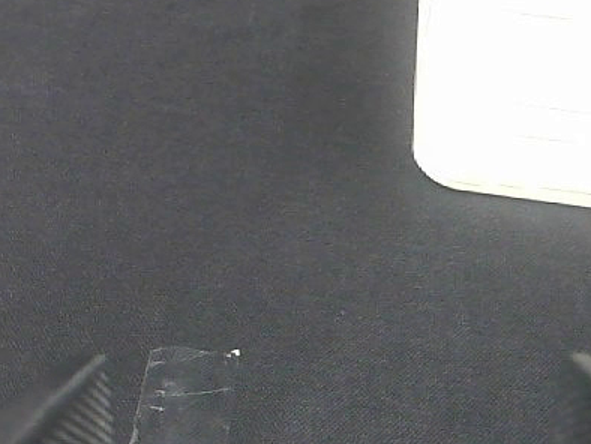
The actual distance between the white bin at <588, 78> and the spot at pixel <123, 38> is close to thirty-three centimetres.
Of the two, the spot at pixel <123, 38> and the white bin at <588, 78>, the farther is the spot at pixel <123, 38>.
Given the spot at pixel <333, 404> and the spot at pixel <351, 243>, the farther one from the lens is the spot at pixel <351, 243>.
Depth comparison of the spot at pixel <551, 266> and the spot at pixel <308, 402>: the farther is the spot at pixel <551, 266>.
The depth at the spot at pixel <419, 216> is forty-six centimetres.
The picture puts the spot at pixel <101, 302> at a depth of forty-one centimetres.
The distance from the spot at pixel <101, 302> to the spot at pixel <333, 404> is fourteen centimetres.
